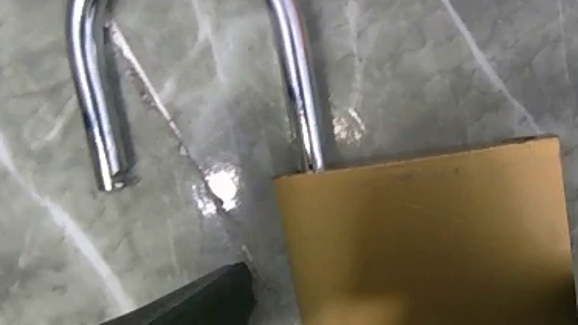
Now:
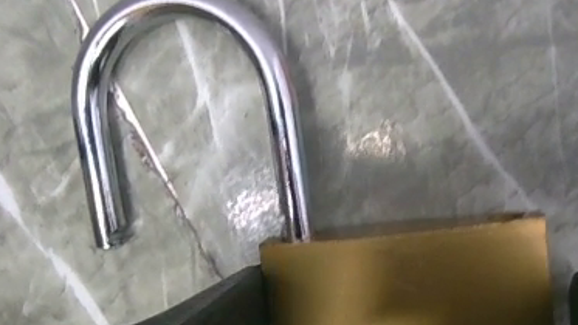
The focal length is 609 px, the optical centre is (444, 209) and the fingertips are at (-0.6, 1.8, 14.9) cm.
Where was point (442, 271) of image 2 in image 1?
[461, 193]
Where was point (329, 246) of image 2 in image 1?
[344, 175]
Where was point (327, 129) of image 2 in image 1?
[335, 60]
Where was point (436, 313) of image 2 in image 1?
[453, 238]
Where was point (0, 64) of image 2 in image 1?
out of view
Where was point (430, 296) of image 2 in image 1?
[447, 220]
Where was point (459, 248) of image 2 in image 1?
[475, 172]
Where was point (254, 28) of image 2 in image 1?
out of view
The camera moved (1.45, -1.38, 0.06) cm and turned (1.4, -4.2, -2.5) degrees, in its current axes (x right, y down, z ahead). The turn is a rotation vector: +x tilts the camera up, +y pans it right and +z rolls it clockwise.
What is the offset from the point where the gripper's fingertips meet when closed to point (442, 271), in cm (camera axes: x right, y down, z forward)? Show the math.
Same point in image 1: (461, 193)
Lens distortion: small
Corrected for the turn = (461, 193) rotated by (-1.4, 4.2, 2.5) degrees = (506, 210)
Parallax in x = 506 − 442 = 64 px
Pixels from centre = 506 − 444 = 62 px
Depth = (focal length × move right − pixels from centre × move ahead) / parallax = (609 × 1.45 − 62 × 0.06) / 64 = (883.05 − 3.72) / 64 = 879.33 / 64 = 13.7 cm
Right of the camera = (x − centre x) × depth / focal length = (442 − 444) × 13.7 / 609 = 0.0 cm
Down from the camera = (y − centre y) × depth / focal length = (271 − 209) × 13.7 / 609 = 1.4 cm
Offset = (right, down, depth) − fingertips = (0.0, 1.4, 13.7) − (-0.6, 1.8, 14.9) = (0.6, -0.4, -1.2) cm
Between the fingers? maybe
